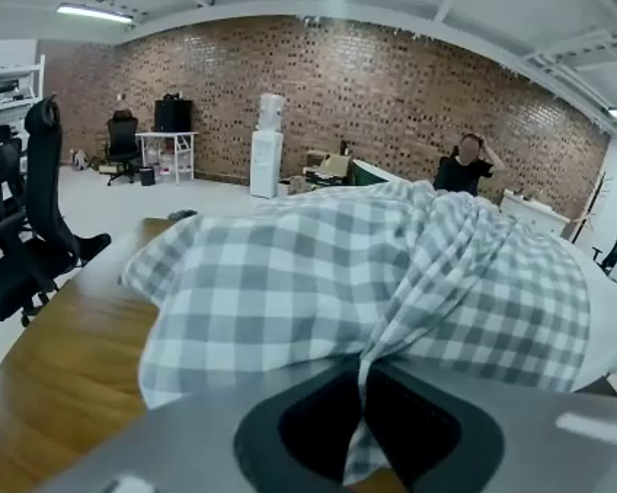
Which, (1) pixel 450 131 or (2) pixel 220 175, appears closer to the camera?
(1) pixel 450 131

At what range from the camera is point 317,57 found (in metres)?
2.612

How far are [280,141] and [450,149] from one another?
250.0 centimetres

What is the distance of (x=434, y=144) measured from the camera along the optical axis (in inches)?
106.63

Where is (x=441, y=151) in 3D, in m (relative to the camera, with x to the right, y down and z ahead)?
(1.911, -1.449, 2.722)

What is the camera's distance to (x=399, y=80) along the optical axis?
247.6 cm

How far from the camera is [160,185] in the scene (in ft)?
11.195

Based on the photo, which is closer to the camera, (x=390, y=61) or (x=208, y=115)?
(x=390, y=61)

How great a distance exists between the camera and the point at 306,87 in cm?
283.8

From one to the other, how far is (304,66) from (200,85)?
1795mm

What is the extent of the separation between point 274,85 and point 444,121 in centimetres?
256.6

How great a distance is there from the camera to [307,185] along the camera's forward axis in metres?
2.996

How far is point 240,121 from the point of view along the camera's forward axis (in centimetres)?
327.2

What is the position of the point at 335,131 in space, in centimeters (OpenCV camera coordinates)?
(33.7, -168.5, 300.6)

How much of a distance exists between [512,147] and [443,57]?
1786 mm

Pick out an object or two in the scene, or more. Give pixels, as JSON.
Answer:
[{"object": "pillowcase", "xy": [368, 310]}]

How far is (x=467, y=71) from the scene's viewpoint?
2.124 meters
